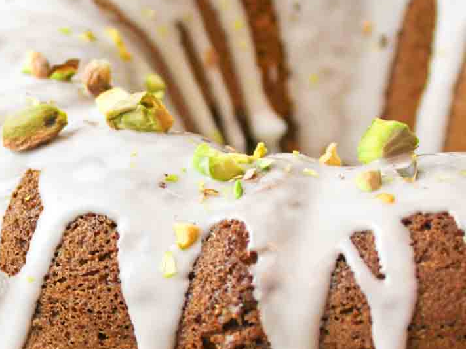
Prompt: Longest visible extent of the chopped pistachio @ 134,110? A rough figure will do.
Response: 13 millimeters.

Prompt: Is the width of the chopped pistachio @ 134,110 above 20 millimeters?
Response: No.

